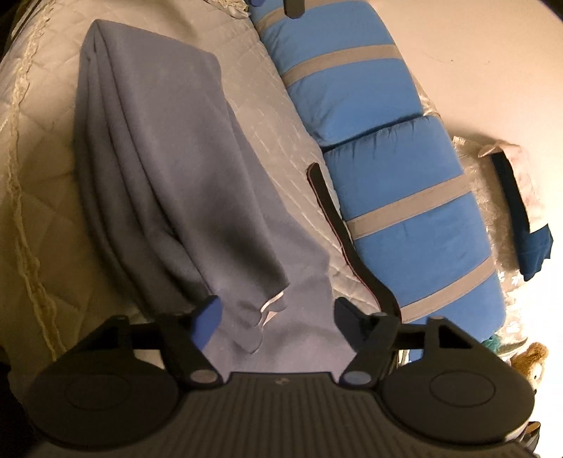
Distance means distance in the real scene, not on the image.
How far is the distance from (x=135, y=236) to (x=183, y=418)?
0.130m

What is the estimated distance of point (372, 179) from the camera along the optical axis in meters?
0.532

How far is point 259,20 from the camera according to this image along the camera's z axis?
53.9cm

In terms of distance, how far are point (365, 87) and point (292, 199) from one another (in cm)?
36.5

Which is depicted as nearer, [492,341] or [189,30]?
[189,30]

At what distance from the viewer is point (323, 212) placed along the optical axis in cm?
48.6

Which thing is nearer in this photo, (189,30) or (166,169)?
(166,169)

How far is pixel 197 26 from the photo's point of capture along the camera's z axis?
13.18 inches

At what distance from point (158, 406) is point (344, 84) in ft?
2.116

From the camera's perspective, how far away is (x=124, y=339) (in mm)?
69

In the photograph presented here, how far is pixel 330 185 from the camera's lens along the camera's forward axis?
1.814 ft

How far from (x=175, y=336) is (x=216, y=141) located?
176mm

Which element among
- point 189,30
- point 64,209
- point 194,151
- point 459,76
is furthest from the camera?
point 459,76

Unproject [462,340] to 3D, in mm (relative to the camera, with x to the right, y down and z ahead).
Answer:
(61, 34, 67)

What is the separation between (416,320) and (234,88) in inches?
23.00

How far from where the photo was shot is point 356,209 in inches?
21.54

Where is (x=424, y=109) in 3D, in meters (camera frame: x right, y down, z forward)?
(0.408, -0.364, 0.590)

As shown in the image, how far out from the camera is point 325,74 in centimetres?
52.4

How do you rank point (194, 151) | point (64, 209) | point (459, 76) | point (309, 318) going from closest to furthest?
point (64, 209)
point (194, 151)
point (309, 318)
point (459, 76)

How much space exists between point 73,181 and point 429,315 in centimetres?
64.0

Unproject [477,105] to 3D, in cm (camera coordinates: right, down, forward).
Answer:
(71.8, -48.2, 65.1)

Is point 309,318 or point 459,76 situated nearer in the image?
point 309,318

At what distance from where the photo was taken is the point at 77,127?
0.133m
